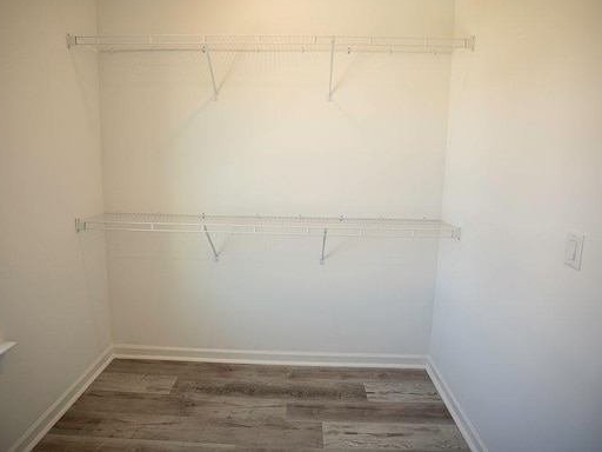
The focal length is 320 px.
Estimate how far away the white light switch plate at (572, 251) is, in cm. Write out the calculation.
Endpoints: (576, 233), (572, 268)
Actual size ≈ 12.1 cm
Size in pixels = √((576 − 572)² + (268 − 233)²) = 35 px
Distance from the camera = focal length × actual size ÷ size in pixels = 320 × 12.1 ÷ 35 = 110.6 cm
